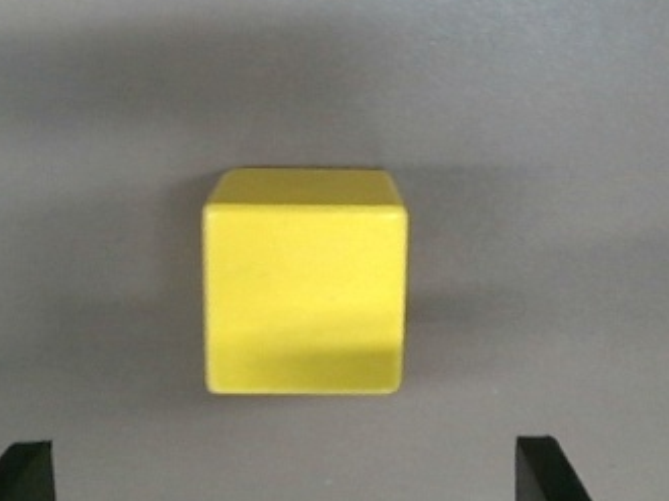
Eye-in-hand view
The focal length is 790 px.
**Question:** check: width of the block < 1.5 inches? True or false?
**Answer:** False

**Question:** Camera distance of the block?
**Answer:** About 7.7 inches

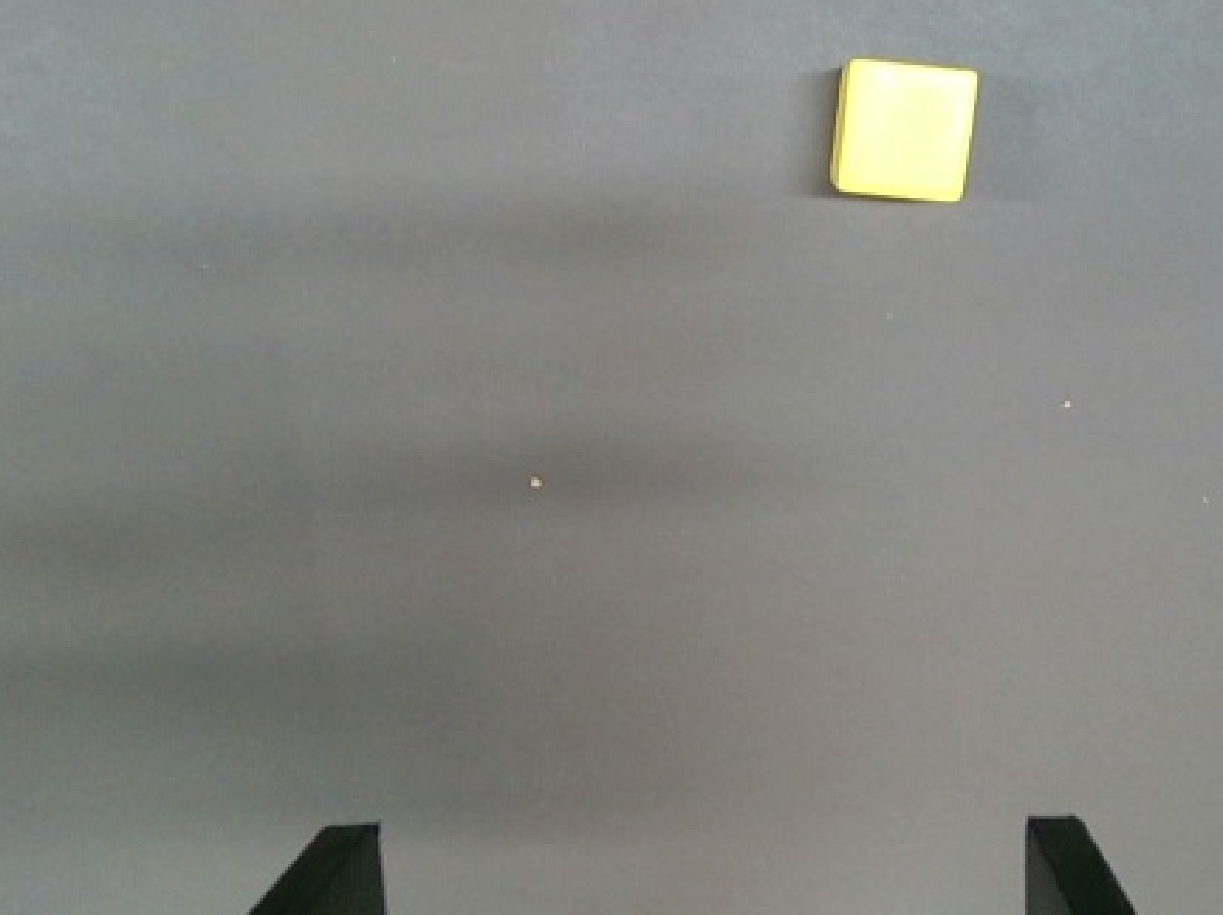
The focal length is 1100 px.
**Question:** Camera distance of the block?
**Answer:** About 16.5 inches

